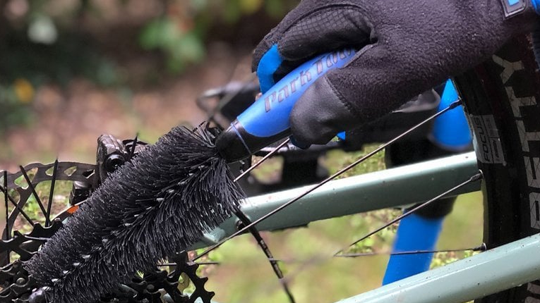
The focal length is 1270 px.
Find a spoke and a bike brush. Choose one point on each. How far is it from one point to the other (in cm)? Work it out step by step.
Spoke: at (327, 180), depth ≈ 85.6 cm
Bike brush: at (163, 198), depth ≈ 76.5 cm
Difference across the image ≈ 11.4 cm
Depth difference = 85.6 - 76.5 = 9.1 cm
Straight-line distance = sqrt(difference across the image^2 + depth difference^2) = sqrt(11.4^2 + 9.1^2) = 14.6 cm
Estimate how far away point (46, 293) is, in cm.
80.6
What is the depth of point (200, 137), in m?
0.761
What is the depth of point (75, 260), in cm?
78.9
